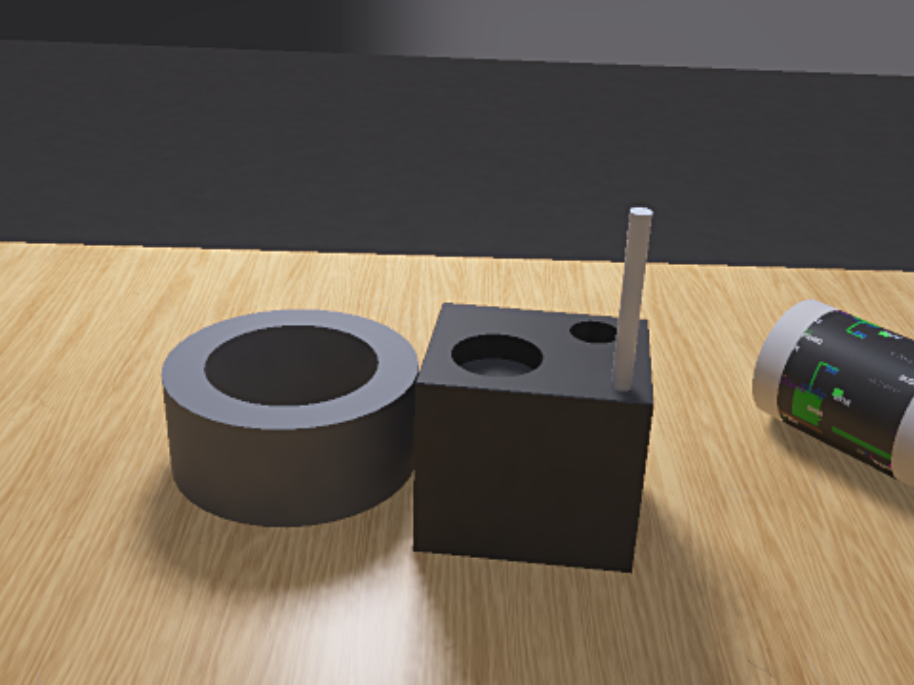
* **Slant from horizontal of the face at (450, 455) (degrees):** 90
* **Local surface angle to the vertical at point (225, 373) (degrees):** 0
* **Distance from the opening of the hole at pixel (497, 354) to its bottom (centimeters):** 1.1
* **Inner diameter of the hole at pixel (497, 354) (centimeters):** 3.7
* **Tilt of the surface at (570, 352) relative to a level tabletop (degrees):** 0
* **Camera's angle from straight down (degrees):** 63
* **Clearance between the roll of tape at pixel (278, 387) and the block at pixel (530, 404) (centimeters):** 0.9
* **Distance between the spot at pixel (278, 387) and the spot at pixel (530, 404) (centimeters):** 16.8
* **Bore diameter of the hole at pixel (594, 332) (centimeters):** 2.1
